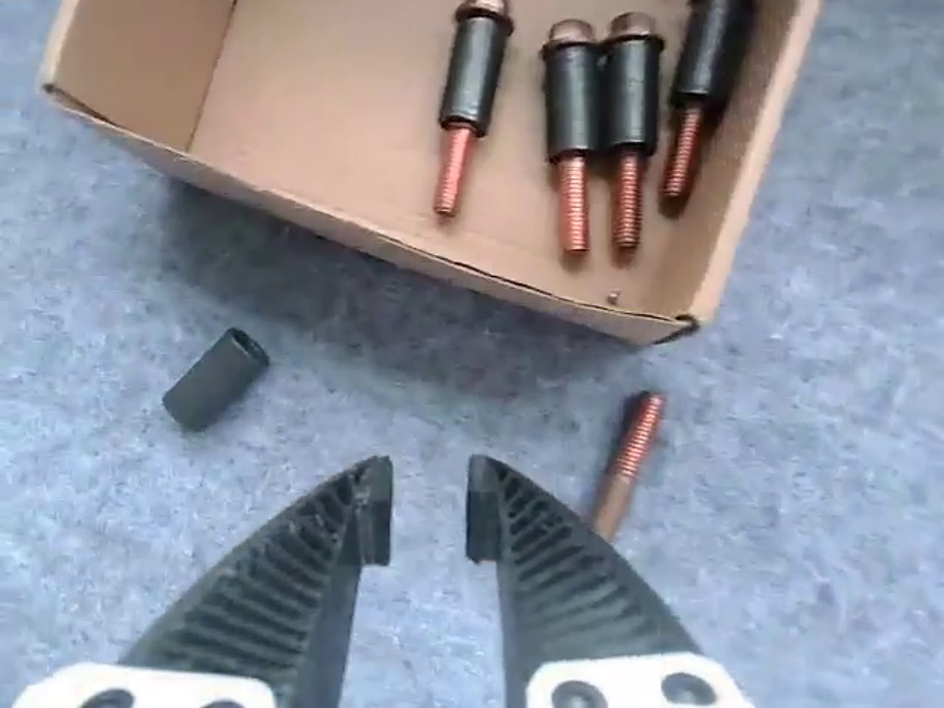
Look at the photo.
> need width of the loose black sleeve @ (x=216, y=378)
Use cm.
2.0 cm
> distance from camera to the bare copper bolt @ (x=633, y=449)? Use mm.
215 mm
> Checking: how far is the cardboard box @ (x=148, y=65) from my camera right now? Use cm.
21.7 cm
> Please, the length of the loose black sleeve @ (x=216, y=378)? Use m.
0.038 m
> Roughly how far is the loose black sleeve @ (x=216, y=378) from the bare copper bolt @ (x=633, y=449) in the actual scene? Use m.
0.141 m
